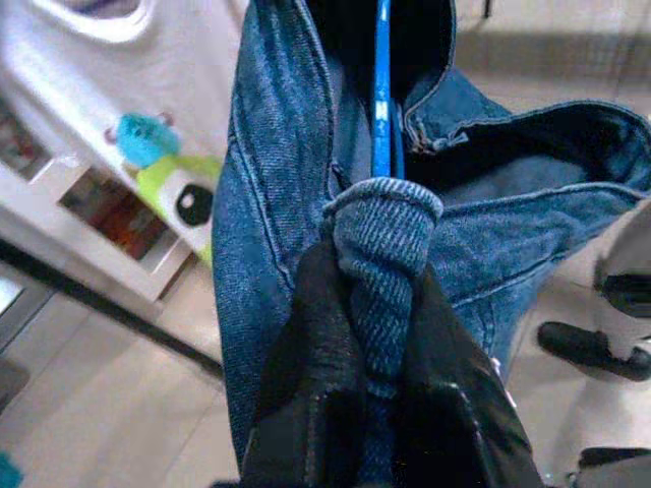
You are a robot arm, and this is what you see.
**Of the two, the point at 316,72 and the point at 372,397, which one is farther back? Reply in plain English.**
Of the point at 316,72 and the point at 372,397, the one with the larger depth is the point at 316,72.

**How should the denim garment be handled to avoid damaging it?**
Grip the fabric firmly but gently, and avoid tugging sharply at the seams.

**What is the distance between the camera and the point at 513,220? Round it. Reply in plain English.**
Relative to the camera, the point at 513,220 sits at a depth of 0.12m.

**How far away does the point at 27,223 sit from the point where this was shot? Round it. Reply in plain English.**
In this image, the depth of the point at 27,223 is roughly 0.79m.

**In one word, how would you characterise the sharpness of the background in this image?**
Blurry

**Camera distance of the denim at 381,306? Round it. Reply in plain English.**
Looking through the camera, the denim at 381,306 is about 0.06m away.

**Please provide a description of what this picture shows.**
A black gripper holds part of a blue denim garment beside a blue hanger, with a white garment bearing a colourful cartoon design on the left and a pale tiled floor below.

